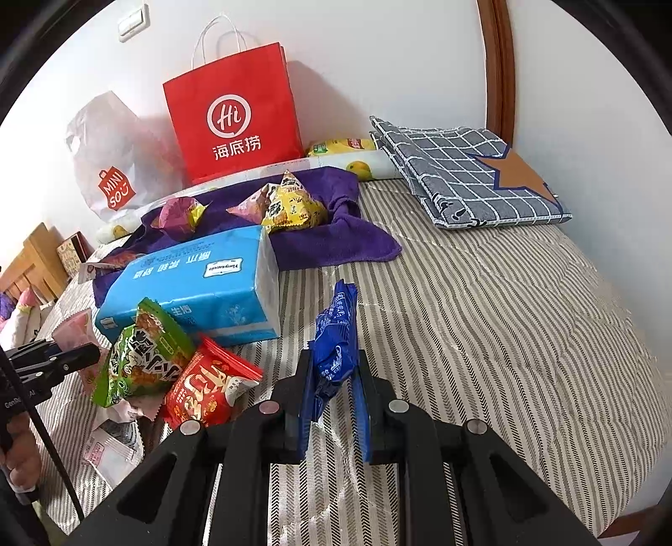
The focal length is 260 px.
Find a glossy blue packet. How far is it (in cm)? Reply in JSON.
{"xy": [334, 347], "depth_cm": 10.5}
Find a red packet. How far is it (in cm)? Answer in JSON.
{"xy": [208, 387], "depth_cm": 13.4}
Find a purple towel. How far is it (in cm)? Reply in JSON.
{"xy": [348, 237], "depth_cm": 23.4}
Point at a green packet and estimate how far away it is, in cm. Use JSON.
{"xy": [150, 353], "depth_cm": 13.0}
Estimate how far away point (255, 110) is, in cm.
34.8
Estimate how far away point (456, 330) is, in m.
0.176
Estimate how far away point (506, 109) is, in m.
0.380
